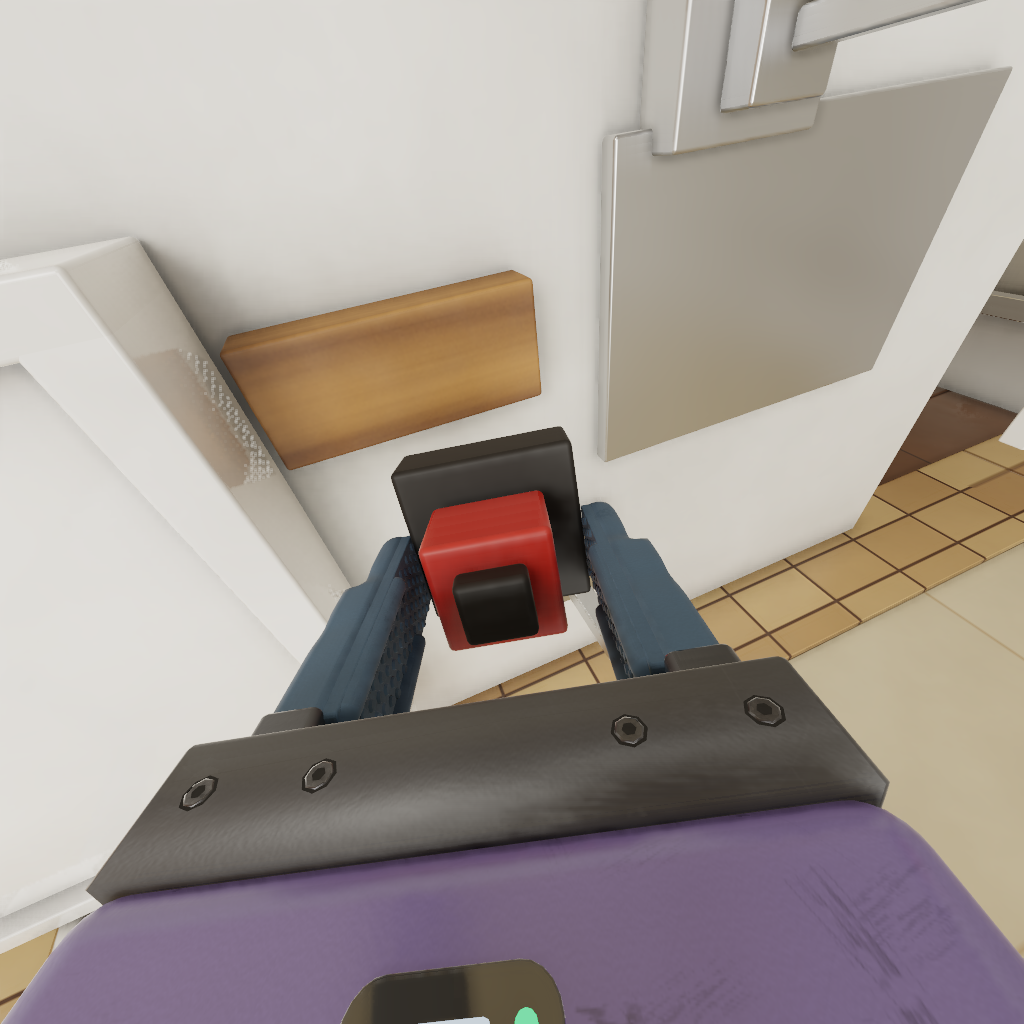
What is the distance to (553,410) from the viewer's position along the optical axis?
0.28 m

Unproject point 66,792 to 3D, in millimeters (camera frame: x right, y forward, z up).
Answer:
(-260, 243, -164)

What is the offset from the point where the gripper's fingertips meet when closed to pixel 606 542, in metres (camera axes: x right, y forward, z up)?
(0.031, -0.033, 0.006)

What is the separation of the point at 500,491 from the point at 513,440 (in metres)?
0.02

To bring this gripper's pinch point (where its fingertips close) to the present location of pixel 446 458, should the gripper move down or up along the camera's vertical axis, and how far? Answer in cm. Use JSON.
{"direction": "up", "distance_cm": 3.3}

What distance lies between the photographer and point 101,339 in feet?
0.39

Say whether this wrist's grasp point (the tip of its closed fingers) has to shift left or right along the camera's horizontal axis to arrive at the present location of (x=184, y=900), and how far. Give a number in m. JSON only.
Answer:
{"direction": "left", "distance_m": 0.033}

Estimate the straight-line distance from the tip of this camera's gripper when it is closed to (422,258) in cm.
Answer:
14.7

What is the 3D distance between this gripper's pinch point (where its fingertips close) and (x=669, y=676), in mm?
95

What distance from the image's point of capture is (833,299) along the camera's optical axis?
0.955 feet

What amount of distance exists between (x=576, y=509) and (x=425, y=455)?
56mm

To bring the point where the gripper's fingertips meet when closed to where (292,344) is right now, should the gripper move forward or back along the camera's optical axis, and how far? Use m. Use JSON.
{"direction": "forward", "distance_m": 0.023}

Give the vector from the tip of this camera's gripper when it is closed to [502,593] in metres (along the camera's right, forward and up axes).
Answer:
(0.001, -0.048, -0.005)

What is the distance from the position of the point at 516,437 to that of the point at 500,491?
22 mm

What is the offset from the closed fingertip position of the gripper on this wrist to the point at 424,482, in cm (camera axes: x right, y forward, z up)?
(-2.5, -1.7, 2.5)

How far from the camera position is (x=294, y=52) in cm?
14.6

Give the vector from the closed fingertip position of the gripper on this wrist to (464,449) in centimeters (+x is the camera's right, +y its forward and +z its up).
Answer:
(-1.3, -0.8, 3.7)

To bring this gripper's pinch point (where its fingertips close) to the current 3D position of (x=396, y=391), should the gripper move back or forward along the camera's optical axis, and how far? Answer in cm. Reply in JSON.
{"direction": "forward", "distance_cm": 5.1}

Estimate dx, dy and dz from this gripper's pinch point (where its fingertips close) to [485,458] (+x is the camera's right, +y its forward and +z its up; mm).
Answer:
(-5, -19, 32)

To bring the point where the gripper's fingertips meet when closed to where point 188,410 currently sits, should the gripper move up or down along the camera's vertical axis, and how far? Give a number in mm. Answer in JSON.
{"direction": "up", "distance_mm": 52}
